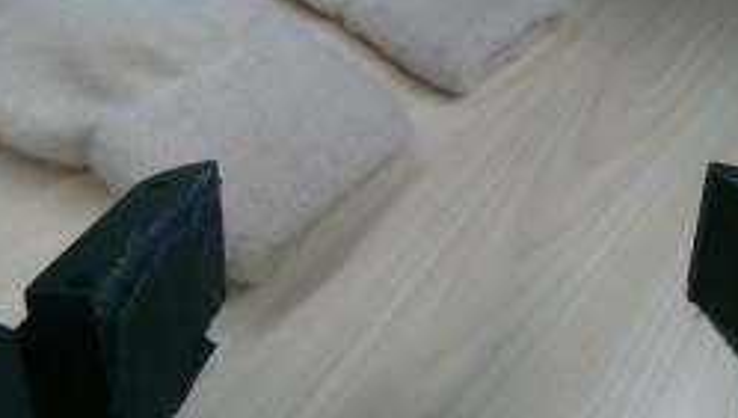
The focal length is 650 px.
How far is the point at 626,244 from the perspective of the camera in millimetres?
183

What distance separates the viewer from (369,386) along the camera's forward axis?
15.1 cm

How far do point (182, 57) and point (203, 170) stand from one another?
89mm

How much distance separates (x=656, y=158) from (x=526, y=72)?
0.05 metres

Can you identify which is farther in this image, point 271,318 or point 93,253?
point 271,318

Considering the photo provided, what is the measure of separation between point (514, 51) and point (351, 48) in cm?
5.8

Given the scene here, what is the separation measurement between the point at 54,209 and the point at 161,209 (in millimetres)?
98

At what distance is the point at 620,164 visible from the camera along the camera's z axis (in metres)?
0.20

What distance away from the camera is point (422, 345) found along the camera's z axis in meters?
0.16

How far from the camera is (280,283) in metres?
0.16

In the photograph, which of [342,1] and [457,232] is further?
[342,1]

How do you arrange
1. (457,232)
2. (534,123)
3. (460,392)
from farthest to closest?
(534,123) → (457,232) → (460,392)

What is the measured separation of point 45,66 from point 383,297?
0.11 m

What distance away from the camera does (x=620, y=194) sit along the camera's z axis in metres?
0.19

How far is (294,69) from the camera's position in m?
0.18

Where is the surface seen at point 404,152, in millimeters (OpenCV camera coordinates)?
(11, -17, 192)

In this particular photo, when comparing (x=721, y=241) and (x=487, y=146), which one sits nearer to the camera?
(x=721, y=241)

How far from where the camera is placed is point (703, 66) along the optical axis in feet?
0.78

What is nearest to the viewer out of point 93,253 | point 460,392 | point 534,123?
point 93,253

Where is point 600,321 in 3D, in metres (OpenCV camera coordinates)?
(0.061, 0.029, 0.168)

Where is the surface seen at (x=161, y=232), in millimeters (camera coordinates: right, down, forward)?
(-25, 3, 80)

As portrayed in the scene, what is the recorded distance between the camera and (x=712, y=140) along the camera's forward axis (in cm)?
21.3
